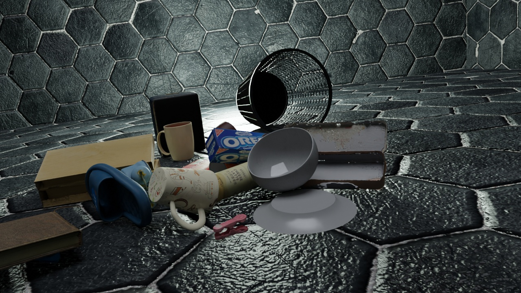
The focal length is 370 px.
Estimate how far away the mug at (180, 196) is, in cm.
62.9
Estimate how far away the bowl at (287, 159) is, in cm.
70.0
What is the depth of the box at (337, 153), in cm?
74.4
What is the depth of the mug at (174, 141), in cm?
110.1
